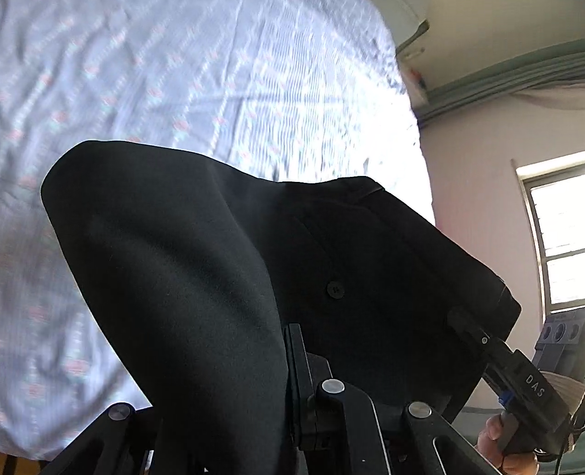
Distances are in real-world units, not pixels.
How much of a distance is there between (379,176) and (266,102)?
0.396m

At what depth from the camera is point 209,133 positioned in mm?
382

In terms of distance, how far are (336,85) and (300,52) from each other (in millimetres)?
138

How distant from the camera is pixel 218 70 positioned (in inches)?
16.21

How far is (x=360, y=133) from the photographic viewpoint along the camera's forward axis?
713mm

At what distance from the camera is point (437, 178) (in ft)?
5.806

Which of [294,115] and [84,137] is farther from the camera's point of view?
[294,115]

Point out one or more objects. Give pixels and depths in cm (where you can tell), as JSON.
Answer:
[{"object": "bed", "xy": [180, 65], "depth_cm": 36.1}, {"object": "black pants", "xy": [189, 280]}, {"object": "small dark button", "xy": [335, 290]}]

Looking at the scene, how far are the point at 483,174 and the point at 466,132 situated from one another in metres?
0.363

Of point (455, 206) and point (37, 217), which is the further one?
point (455, 206)

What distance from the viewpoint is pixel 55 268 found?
0.209 metres

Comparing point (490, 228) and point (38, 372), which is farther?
point (490, 228)

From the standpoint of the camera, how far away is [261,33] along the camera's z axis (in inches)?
20.31

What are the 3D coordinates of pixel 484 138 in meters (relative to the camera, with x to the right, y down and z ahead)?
(1.295, -0.687, 1.488)

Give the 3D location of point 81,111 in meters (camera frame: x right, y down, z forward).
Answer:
(-0.249, -0.161, 0.246)

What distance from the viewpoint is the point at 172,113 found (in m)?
0.344

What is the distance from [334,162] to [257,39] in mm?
324

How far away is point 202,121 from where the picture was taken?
1.241 ft
